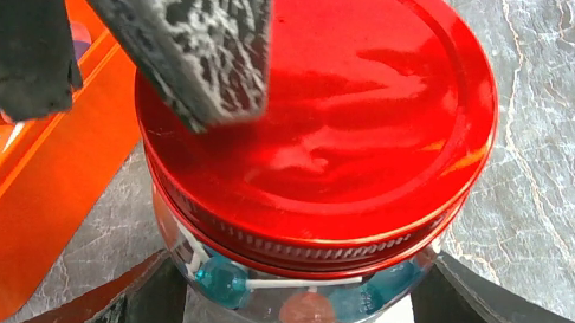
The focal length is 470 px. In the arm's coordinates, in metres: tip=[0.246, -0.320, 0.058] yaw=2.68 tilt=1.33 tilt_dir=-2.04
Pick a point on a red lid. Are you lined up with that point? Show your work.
Red lid: at (372, 139)
Where the gripper would land if it went straight down: (301, 251)
Gap right in the image ≈ 0.011 m
Gap up in the image ≈ -0.008 m, after correcting for the viewing angle (in raw pixels, the point is above the landing spot)
Image right, in the arm's axes = (cos(yaw), sin(yaw)) = (cos(2.68), sin(2.68)) = (-0.895, 0.445)
Image up, in the arm's axes = (-sin(yaw), cos(yaw)) = (-0.445, -0.895)
Move = gap right * image right + gap up * image up = 0.011 * (-0.895, 0.445) + (-0.008) * (-0.445, -0.895) = (-0.006, 0.012) m
New position = tip + move = (0.246, -0.320) + (-0.006, 0.012) = (0.240, -0.308) m
Length of the move = sqrt((-0.006)^2 + 0.012^2) = 0.013 m
Lined up (within 0.02 m)? 0.013 < 0.02, so yes
